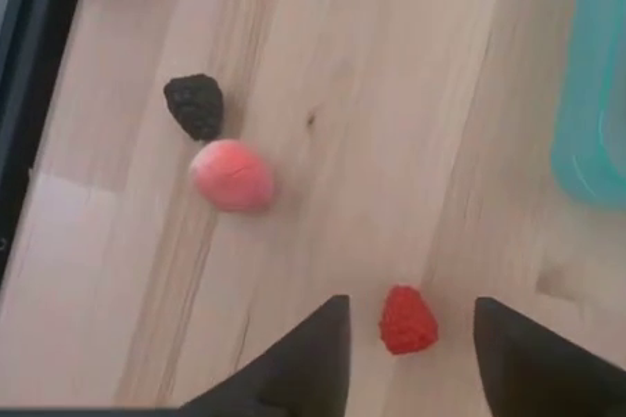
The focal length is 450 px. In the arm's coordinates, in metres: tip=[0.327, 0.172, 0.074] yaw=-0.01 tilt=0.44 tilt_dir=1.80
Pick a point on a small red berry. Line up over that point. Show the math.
Small red berry: at (407, 320)
Where the gripper would land: (421, 304)
Gap right in the picture ≈ -0.005 m
Gap up in the picture ≈ -0.005 m
Picture right, in the arm's axes = (cos(yaw), sin(yaw)) = (cos(-0.01), sin(-0.01)) = (1.000, -0.010)
Picture up, in the arm's axes = (-sin(yaw), cos(yaw)) = (0.010, 1.000)
Move = gap right × picture right + gap up × picture up = -0.005 × (1.000, -0.010) + (-0.005) × (0.010, 1.000) = (-0.005, -0.005) m
New position = tip + move = (0.327, 0.172) + (-0.005, -0.005) = (0.322, 0.167) m
Distance to move = √((-0.005)² + (-0.005)²) = 0.007 m
Lined up to begin with (within 0.02 m)? 0.007 < 0.02, so yes
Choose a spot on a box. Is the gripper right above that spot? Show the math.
Box: at (583, 166)
Where the gripper would land: (421, 304)
Gap right in the picture ≈ 0.067 m
Gap up in the picture ≈ 0.058 m
Picture right, in the arm's axes = (cos(yaw), sin(yaw)) = (cos(-0.01), sin(-0.01)) = (1.000, -0.010)
Picture up, in the arm's axes = (-sin(yaw), cos(yaw)) = (0.010, 1.000)
Move = gap right × picture right + gap up × picture up = 0.067 × (1.000, -0.010) + 0.058 × (0.010, 1.000) = (0.068, 0.057) m
New position = tip + move = (0.327, 0.172) + (0.068, 0.057) = (0.395, 0.229) m
Distance to move = √(0.068² + 0.057²) = 0.089 m
Lined up (within 0.02 m)? 0.089 ≥ 0.02, so no
